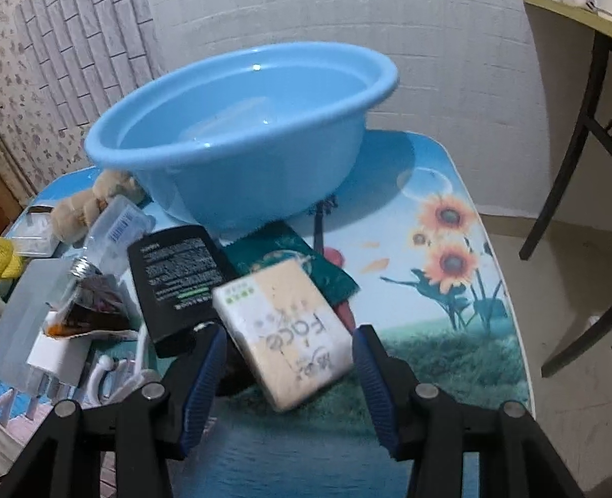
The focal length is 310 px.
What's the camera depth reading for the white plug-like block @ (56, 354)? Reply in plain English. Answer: Close to 13.6 centimeters.
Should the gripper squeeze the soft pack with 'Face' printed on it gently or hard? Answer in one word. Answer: Gently
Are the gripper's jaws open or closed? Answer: They are open.
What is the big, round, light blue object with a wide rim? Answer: It is a plastic basin.
